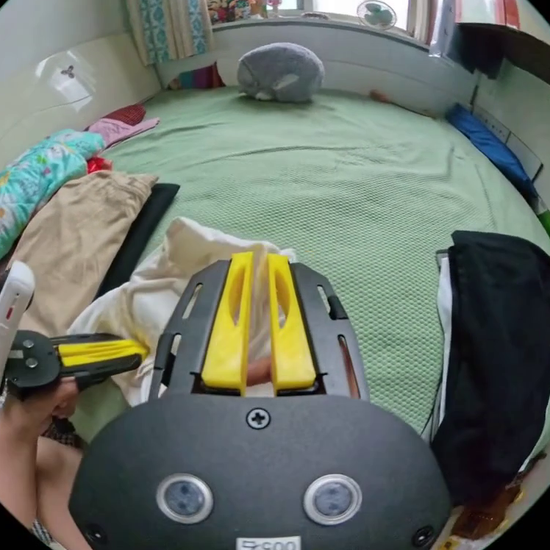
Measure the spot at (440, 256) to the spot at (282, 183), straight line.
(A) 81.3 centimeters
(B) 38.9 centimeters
B
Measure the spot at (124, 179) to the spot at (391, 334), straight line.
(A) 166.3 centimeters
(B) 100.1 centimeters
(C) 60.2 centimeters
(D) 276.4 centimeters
C
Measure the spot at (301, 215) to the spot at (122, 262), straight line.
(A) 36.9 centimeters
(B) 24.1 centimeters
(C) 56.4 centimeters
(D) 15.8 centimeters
A
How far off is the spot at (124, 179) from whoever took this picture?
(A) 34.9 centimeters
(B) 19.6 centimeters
A
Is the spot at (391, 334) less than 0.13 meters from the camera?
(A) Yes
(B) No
B
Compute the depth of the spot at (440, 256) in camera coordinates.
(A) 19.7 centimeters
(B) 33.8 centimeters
B
